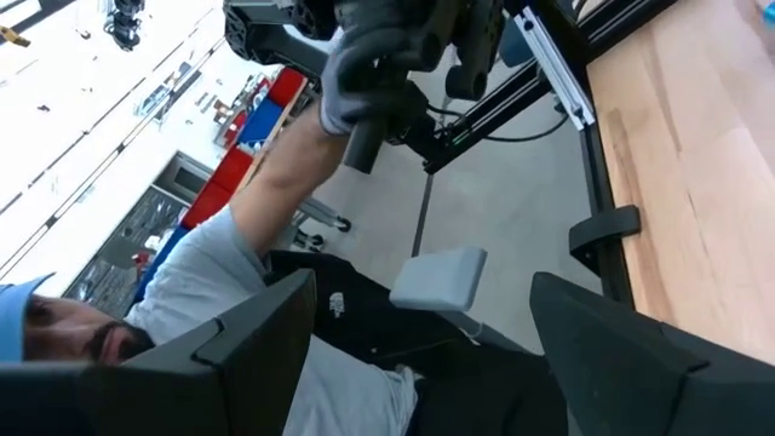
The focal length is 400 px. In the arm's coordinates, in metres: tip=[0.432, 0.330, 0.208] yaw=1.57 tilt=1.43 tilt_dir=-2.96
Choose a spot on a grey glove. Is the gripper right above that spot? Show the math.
Grey glove: at (359, 97)
Spot straight below the gripper: below the picture
Gap right in the picture ≈ -0.026 m
Gap up in the picture ≈ 0.202 m
Picture right, in the arm's axes = (cos(yaw), sin(yaw)) = (cos(1.57), sin(1.57)) = (0.001, 1.000)
Picture up, in the arm's axes = (-sin(yaw), cos(yaw)) = (-1.000, 0.001)
Move = gap right × picture right + gap up × picture up = -0.026 × (0.001, 1.000) + 0.202 × (-1.000, 0.001) = (-0.202, -0.026) m
Target = tip + move = (0.432, 0.330) + (-0.202, -0.026) = (0.230, 0.304) m
Length of the move = √((-0.202)² + (-0.026)²) = 0.204 m
Lined up (within 0.02 m)? 0.204 ≥ 0.02, so no
